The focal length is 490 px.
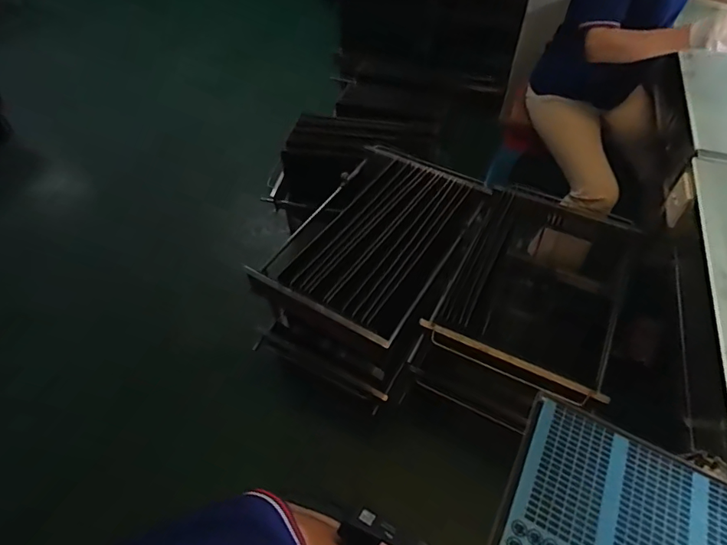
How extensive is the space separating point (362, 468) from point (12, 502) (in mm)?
870

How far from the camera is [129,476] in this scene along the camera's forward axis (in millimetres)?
1309

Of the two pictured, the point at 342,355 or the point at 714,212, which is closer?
the point at 714,212

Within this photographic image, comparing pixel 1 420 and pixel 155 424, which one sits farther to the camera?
pixel 155 424

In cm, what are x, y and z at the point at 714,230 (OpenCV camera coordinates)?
(67.2, -8.1, 93.4)

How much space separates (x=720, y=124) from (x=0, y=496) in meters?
2.10

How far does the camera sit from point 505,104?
2485 mm

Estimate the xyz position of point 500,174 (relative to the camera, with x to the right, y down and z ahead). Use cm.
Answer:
(51.2, -36.8, 182.1)

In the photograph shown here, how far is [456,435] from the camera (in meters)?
1.32

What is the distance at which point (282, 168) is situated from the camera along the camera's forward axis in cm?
192.2

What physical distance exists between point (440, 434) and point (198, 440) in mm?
685

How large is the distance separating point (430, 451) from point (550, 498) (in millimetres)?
783

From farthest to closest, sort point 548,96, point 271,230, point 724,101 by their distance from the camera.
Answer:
point 271,230, point 548,96, point 724,101

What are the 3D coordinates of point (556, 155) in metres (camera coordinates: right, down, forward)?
(0.643, -0.389, 1.624)

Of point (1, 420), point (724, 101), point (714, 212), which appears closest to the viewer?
point (714, 212)

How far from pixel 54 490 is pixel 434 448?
0.98m

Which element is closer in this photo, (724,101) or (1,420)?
(1,420)

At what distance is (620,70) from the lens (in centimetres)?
156.6

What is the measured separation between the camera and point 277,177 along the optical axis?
192.4 cm

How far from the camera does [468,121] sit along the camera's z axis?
258.7cm

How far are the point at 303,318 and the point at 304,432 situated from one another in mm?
363

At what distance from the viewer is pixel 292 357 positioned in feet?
4.67

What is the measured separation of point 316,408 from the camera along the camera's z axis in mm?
1407
